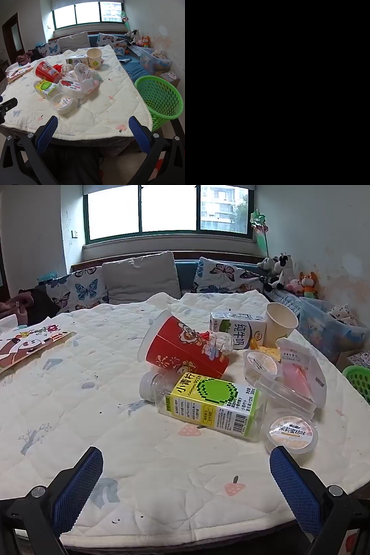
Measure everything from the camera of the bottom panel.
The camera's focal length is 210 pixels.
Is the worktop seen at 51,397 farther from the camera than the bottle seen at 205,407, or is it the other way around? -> The worktop
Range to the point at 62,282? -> 143.9 cm
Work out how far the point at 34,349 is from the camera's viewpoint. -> 42.8 cm
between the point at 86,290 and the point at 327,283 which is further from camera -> The point at 86,290
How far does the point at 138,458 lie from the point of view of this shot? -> 21.3 cm
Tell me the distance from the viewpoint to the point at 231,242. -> 209.1 cm
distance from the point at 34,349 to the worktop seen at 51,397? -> 23.0 cm
